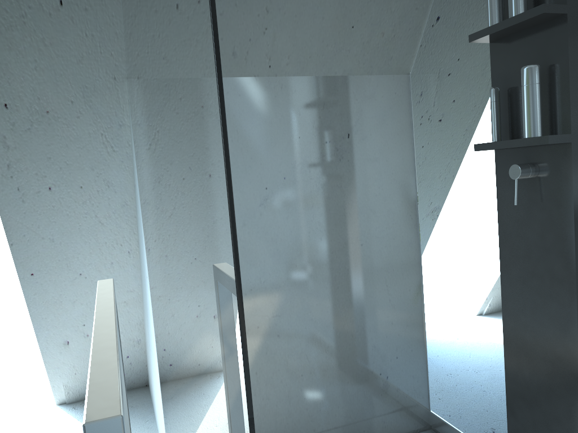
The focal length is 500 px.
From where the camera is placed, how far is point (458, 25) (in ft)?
5.19

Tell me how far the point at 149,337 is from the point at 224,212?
168cm

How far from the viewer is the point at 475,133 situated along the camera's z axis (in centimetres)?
156

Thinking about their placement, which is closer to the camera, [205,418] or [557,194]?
[205,418]

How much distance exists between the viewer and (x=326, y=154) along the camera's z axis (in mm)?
1764

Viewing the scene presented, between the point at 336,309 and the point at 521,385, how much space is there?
64cm

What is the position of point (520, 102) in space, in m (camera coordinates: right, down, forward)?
(0.61, -0.30, 1.31)

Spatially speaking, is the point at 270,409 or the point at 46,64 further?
the point at 270,409

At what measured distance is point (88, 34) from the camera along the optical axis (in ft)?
4.62

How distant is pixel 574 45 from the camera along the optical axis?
116cm

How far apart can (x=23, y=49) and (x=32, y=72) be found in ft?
0.22

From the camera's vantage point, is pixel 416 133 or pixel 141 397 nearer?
pixel 416 133

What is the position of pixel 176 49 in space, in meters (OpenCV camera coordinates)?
(-0.13, -0.19, 0.57)

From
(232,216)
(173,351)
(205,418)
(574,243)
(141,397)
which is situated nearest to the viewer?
(232,216)

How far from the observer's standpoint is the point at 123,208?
6.00 ft

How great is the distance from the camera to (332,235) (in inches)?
70.4

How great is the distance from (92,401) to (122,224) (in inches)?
60.1

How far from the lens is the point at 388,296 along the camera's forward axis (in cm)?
188

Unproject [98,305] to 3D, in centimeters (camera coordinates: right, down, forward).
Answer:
(-29, 14, 77)

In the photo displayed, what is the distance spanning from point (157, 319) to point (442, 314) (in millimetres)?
1024

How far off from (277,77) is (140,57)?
0.74 m

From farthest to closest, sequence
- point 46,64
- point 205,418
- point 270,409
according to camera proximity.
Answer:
point 270,409, point 46,64, point 205,418

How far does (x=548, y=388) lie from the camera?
1323mm
